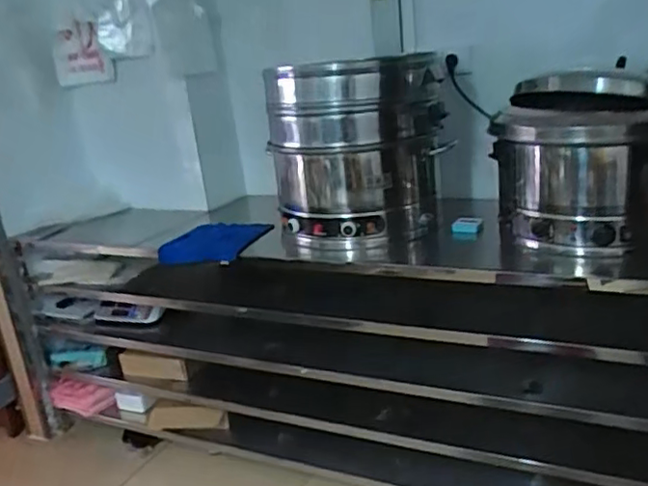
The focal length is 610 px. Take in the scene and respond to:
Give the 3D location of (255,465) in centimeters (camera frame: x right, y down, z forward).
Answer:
(-23.9, 77.4, 214.0)

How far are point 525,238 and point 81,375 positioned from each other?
1.773 m

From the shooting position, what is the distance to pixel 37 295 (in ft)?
7.991

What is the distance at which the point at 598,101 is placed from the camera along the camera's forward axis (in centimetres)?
127.7

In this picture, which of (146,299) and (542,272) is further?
(146,299)

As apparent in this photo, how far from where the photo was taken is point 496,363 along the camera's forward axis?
153.7 centimetres

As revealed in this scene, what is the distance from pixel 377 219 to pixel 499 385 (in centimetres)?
54.1

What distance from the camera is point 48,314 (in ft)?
8.016

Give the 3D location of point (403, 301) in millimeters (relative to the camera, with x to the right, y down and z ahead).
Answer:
(211, 154, 1607)

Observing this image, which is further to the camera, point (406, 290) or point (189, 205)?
point (189, 205)

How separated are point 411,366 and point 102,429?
4.726 feet

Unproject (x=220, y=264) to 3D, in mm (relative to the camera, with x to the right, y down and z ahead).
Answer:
(-312, 66, 1862)

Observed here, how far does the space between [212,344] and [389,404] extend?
0.631 metres

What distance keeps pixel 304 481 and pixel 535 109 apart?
4.589ft

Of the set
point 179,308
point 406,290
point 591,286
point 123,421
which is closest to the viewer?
point 591,286

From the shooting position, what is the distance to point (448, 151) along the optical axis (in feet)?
5.245

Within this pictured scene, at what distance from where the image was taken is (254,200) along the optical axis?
2420 mm

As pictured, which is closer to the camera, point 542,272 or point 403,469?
point 542,272

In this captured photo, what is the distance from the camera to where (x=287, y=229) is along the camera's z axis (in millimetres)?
1842

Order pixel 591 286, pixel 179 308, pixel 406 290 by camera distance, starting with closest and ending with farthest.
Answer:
pixel 591 286, pixel 406 290, pixel 179 308

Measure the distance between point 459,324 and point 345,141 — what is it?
0.546 metres

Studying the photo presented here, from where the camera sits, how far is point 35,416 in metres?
2.505

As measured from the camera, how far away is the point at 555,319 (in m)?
1.423
